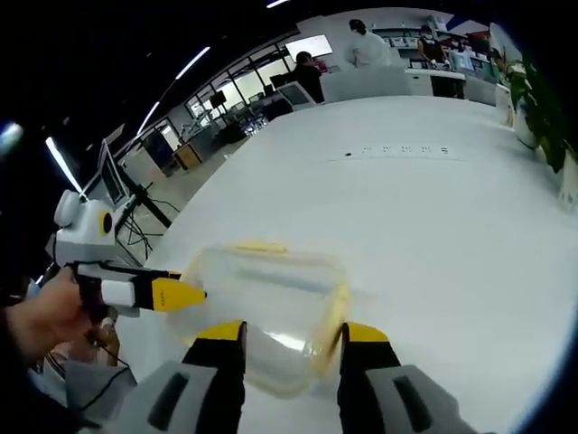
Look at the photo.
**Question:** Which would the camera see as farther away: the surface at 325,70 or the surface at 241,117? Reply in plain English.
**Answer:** That would be the surface at 241,117.

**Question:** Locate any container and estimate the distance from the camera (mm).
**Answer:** 271,298, 160 millimetres

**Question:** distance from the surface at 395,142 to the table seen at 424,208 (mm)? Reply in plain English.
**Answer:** Best guess: 214 millimetres.

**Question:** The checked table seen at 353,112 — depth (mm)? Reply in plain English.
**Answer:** I don't see any checked table in this image.

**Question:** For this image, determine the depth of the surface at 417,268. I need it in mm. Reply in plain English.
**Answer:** 167 millimetres from the camera.

